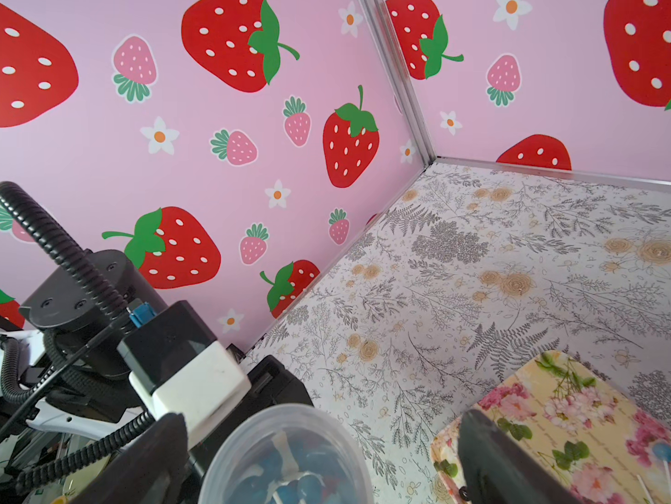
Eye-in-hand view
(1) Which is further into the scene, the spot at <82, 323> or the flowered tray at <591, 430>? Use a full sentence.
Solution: Of the two, the spot at <82, 323> and the flowered tray at <591, 430>, the farther is the flowered tray at <591, 430>.
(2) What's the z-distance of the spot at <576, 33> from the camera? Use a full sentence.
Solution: The estimated depth of the spot at <576, 33> from the camera is 48.7 cm.
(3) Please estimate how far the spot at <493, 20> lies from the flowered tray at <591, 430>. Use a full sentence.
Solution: In the real scene, the spot at <493, 20> and the flowered tray at <591, 430> are separated by 59.7 cm, point to point.
